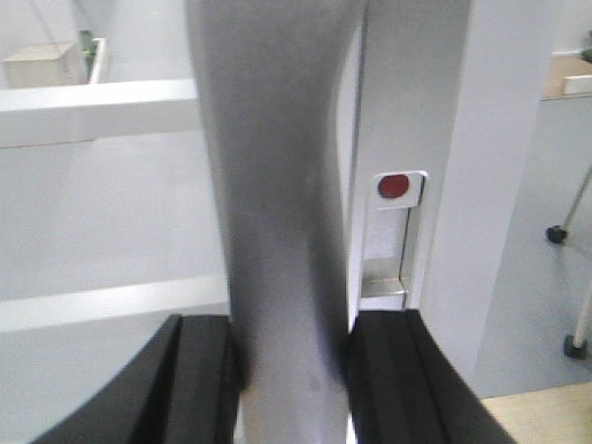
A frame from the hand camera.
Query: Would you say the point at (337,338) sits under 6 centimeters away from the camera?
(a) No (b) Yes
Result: (a)
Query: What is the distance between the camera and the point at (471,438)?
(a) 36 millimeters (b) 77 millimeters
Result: (b)
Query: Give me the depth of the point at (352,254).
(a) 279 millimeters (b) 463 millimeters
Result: (a)
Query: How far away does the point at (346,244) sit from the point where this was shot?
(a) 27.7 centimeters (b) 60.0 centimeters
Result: (a)
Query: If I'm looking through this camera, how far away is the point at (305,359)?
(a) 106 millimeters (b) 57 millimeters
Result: (a)
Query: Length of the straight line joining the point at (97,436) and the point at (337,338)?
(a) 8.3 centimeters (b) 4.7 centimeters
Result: (b)
